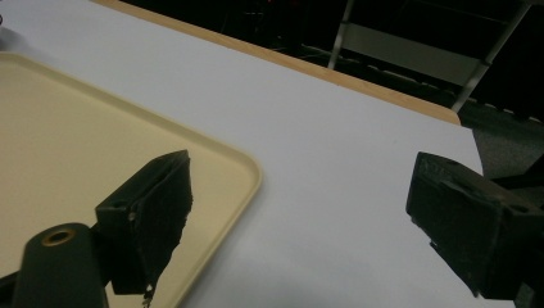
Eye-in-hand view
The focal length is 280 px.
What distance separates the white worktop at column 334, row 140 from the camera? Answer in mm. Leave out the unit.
324
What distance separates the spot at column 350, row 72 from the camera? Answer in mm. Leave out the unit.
1908
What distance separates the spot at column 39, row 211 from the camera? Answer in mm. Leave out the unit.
201
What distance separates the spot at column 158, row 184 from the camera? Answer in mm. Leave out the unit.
74
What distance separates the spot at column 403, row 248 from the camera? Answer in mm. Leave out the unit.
227
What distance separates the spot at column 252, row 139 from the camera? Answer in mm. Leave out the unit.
303
